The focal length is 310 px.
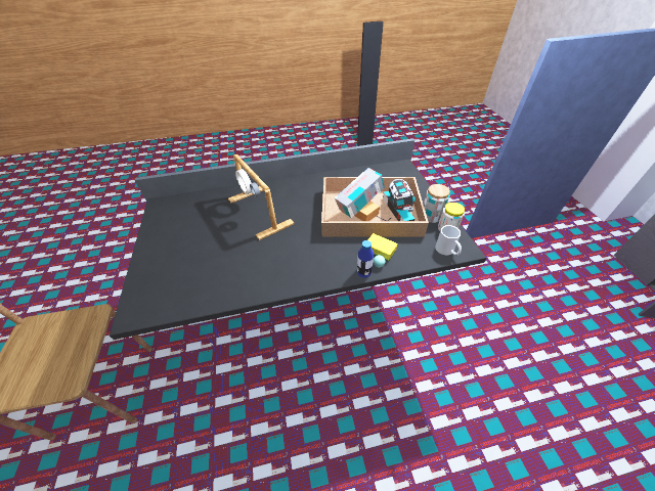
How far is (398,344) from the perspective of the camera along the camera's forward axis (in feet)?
5.875

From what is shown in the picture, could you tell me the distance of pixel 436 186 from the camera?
1.192 m

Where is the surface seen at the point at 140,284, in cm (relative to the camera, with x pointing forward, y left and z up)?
(107.2, 65.4, -13.8)

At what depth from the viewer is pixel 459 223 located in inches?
45.48

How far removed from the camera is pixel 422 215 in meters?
1.204

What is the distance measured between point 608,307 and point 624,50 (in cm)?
144.3

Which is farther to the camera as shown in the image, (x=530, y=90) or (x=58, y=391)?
(x=530, y=90)

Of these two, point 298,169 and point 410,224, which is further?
point 298,169

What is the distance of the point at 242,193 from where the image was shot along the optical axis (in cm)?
139.9

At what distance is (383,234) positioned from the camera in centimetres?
119.4

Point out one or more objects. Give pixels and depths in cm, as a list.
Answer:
- jar (401, 194): 116.8 cm
- sponge (383, 247): 111.4 cm
- box (359, 192): 118.2 cm

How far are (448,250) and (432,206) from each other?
0.190 metres

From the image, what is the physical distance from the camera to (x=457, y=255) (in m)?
1.089

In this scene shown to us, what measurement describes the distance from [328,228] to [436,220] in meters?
0.442

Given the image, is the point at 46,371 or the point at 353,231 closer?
the point at 353,231

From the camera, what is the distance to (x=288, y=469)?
1396 millimetres

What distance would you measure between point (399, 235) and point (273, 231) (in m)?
0.497

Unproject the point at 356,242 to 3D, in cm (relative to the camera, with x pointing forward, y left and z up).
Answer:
(118.5, -11.3, 1.0)
